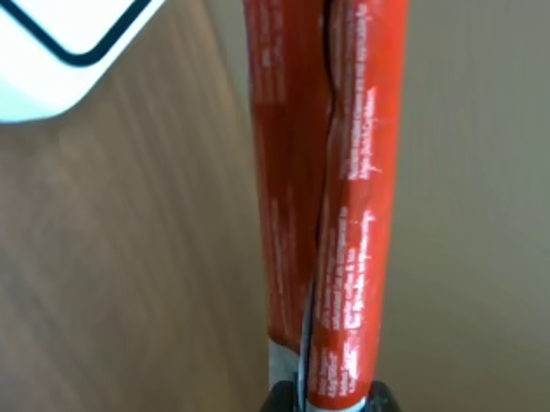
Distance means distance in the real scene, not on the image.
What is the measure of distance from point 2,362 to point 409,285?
343mm

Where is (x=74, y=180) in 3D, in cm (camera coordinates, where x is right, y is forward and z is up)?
(-11.6, 34.4, 1.5)

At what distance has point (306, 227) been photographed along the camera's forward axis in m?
0.086

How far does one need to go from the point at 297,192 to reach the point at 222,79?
38.2cm

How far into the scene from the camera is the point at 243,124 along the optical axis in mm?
483

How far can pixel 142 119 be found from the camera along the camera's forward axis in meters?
0.384

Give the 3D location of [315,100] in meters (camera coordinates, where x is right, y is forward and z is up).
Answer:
(0.006, 0.078, 0.015)

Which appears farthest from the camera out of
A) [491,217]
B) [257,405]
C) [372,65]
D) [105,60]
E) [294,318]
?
[257,405]

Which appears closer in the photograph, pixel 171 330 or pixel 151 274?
pixel 151 274

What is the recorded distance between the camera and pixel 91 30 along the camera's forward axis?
25.2 centimetres

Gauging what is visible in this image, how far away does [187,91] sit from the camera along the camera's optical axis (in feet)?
1.374

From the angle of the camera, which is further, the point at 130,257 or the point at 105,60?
the point at 130,257

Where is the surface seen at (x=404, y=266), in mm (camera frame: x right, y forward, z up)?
(120, 514, -55)

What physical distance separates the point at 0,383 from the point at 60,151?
13.0cm

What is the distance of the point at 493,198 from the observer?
41.4 centimetres

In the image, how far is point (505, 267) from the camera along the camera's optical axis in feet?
1.481

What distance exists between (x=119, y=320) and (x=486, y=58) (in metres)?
0.295

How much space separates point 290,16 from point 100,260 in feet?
1.052

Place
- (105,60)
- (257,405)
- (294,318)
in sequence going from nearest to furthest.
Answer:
(294,318), (105,60), (257,405)

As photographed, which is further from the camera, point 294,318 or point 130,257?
point 130,257

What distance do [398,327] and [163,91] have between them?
34.0cm

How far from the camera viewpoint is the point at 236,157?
48.2 cm

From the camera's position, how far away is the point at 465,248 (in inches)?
18.15
